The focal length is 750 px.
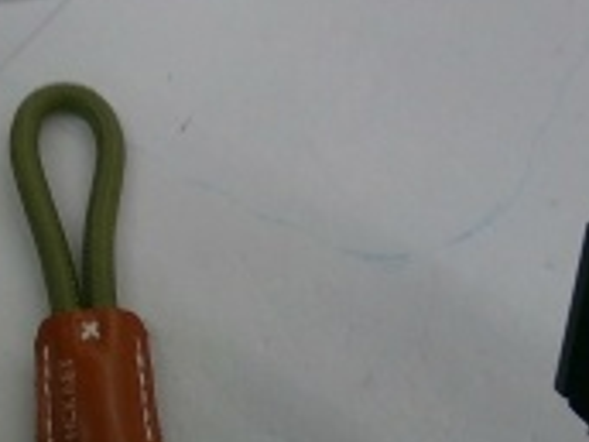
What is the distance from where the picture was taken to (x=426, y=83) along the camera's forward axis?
0.201 meters

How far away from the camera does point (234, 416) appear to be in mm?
154

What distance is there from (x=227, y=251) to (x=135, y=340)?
3.3 centimetres

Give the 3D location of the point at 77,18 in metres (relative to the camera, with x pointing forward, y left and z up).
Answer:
(0.205, 0.061, 0.058)

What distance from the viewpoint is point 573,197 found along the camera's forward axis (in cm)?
18.7

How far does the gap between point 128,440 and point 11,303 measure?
0.046m

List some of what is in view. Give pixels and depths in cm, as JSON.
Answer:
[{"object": "keychain", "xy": [73, 327], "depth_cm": 14.6}]

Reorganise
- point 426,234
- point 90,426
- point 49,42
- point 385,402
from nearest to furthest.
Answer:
1. point 90,426
2. point 385,402
3. point 426,234
4. point 49,42

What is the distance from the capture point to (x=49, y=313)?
0.525 ft

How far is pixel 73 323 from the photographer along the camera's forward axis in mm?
146

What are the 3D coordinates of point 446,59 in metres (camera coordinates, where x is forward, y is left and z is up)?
(0.205, -0.038, 0.041)

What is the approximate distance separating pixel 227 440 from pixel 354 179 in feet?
0.226

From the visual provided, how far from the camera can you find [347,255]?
17.4 cm

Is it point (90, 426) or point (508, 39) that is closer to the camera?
point (90, 426)

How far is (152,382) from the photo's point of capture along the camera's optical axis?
0.150m

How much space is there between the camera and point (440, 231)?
0.179 meters

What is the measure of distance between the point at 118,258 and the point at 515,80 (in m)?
0.110

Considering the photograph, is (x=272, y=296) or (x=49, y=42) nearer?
(x=272, y=296)
